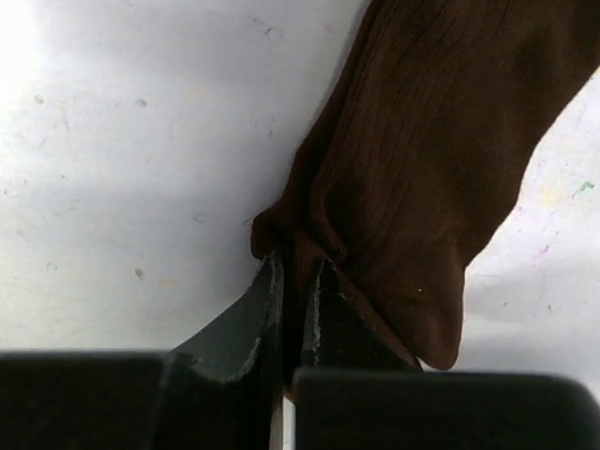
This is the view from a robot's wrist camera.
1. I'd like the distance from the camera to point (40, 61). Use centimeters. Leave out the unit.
11
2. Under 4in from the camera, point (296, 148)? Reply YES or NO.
NO
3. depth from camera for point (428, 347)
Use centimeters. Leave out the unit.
19
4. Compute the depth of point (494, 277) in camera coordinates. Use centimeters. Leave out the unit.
20
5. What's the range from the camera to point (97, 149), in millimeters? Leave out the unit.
126
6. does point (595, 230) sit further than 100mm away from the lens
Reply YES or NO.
YES
